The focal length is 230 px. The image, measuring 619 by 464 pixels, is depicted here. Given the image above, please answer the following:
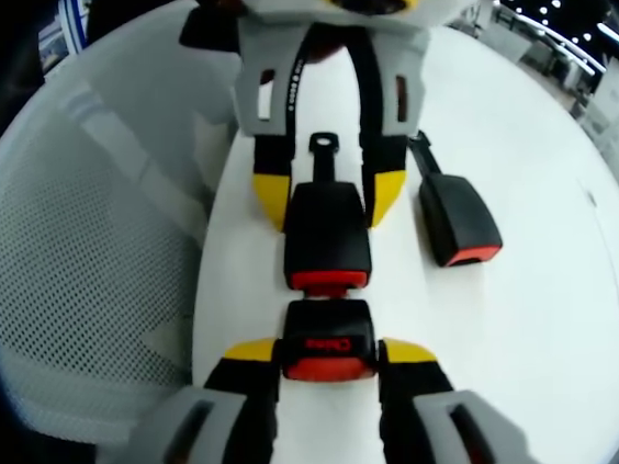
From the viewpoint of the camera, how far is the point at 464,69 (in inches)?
14.85

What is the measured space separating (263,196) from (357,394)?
5.17 inches

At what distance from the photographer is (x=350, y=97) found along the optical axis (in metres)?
0.262

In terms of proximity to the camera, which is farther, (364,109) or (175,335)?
(175,335)

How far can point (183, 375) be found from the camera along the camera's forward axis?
0.425ft

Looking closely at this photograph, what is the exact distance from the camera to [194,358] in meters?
0.128

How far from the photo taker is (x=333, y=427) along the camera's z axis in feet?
0.339

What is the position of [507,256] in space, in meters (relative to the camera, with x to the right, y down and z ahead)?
(0.172, 0.020, 0.147)

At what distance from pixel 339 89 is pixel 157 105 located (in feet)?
0.755

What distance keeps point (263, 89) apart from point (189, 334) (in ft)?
1.038

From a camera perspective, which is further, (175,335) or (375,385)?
(175,335)

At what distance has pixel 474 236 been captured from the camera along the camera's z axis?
0.123 m

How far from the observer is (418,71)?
0.088 m

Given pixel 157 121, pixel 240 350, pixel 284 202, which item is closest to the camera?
pixel 240 350

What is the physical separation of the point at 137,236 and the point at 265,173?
0.359ft

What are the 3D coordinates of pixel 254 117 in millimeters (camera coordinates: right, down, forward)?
(-27, -56, 102)

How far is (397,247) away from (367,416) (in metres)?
0.118

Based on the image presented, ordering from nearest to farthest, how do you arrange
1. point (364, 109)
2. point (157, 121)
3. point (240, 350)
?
point (240, 350) < point (364, 109) < point (157, 121)

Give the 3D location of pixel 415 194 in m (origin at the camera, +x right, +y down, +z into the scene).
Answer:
(0.089, -0.032, 0.180)

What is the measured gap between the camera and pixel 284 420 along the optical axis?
0.107 meters

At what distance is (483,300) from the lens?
13.2cm

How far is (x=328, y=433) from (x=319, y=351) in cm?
6.5

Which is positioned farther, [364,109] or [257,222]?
[257,222]
